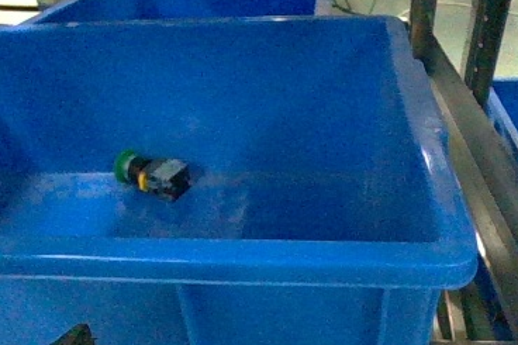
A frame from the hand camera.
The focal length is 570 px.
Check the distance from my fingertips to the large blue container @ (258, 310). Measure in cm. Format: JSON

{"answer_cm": 18.2}

